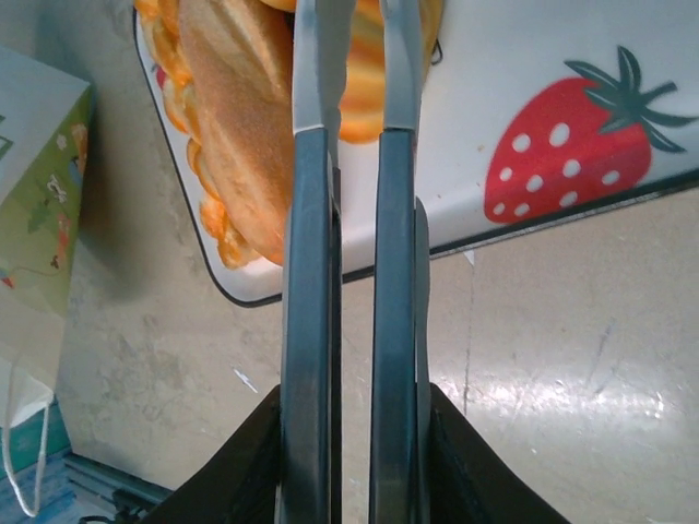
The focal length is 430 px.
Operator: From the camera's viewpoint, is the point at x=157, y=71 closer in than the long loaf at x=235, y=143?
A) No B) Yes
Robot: A
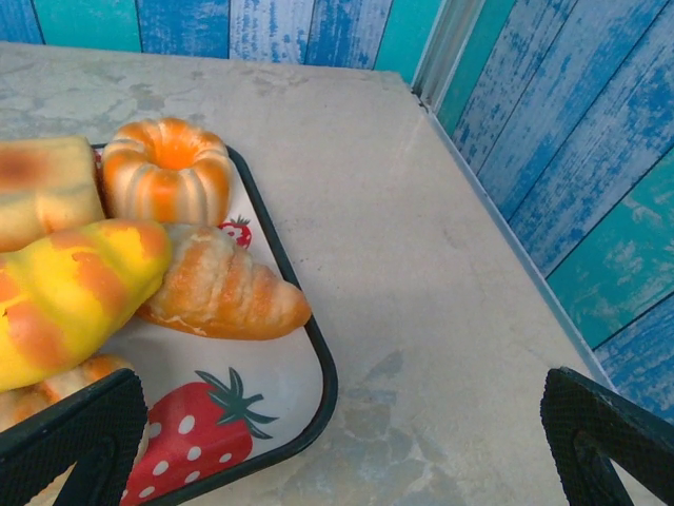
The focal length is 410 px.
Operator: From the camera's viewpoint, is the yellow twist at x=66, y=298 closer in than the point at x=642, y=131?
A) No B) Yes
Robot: B
